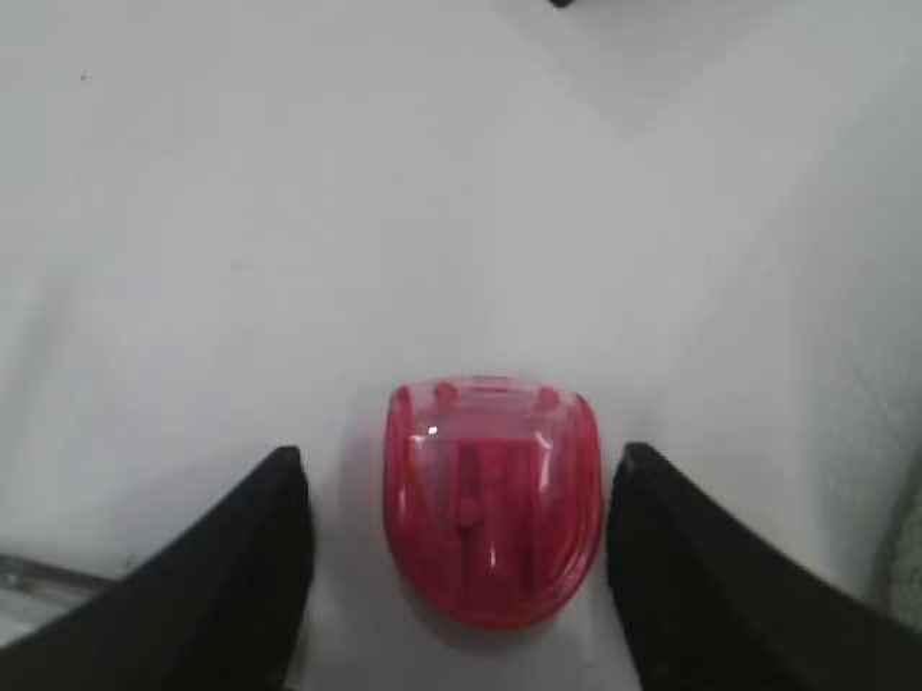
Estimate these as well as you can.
Across and up/down, how far is the red pencil sharpener from where the TCP is pointing (metres)? Just the number. Count right and up as positive.
=> 0.005, -0.004
